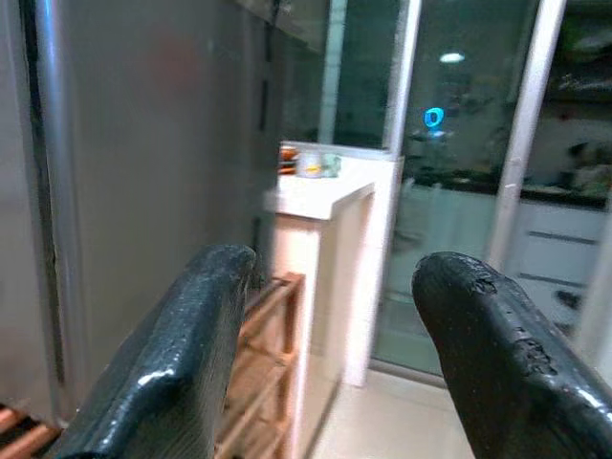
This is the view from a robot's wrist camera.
[request] Distance of pixel [281, 229] from the lens? Tell me briefly.
[reply] That's 792 millimeters.
[request] Distance of pixel [295, 160] from the lens? Tell me briefly.
[reply] That's 1118 millimeters.
[request] Distance of pixel [251, 56] from the lens? Tell me briefly.
[reply] That's 522 millimeters.
